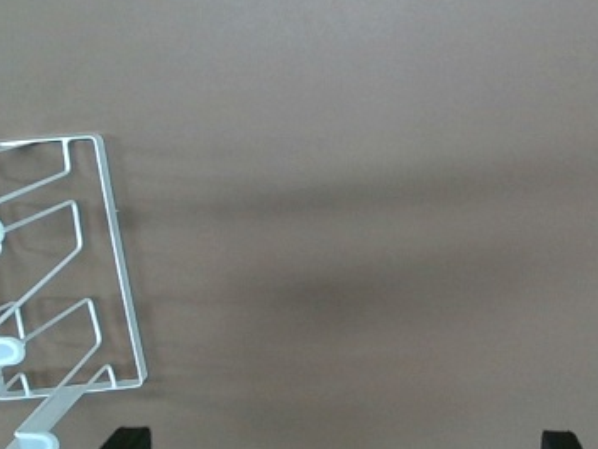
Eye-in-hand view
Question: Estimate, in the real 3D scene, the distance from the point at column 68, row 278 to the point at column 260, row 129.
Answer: 21.5 cm

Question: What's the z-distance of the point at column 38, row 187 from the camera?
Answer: 58.0 cm

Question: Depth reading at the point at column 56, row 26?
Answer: 54.3 cm

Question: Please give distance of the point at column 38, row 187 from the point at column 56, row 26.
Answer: 13.3 cm

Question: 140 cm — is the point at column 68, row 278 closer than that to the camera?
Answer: yes

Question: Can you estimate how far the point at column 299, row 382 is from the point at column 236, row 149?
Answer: 21.7 cm

